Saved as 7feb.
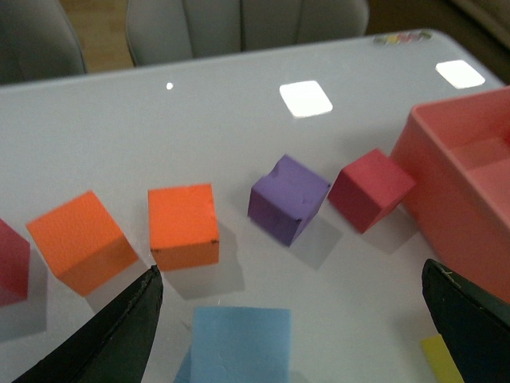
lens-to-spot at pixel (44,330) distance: 28.1 cm.
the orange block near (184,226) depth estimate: 27.9 cm.
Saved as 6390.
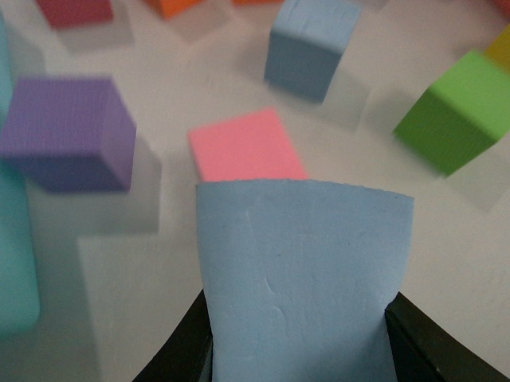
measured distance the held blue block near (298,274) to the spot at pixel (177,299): 16.5 cm.
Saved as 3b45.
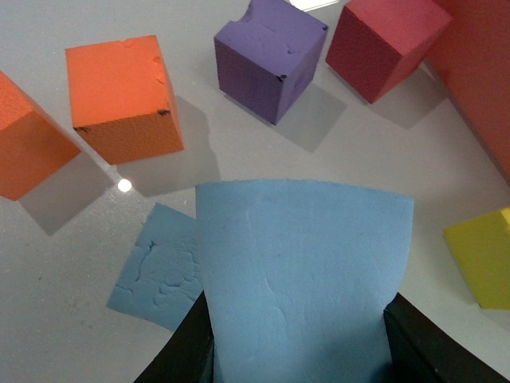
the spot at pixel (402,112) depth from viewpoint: 27.9 cm.
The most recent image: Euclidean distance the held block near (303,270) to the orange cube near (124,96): 17.2 cm.
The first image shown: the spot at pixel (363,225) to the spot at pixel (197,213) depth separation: 6.5 cm.
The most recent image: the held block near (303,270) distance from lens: 7.6 cm.
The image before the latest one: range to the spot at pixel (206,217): 7.7 cm.
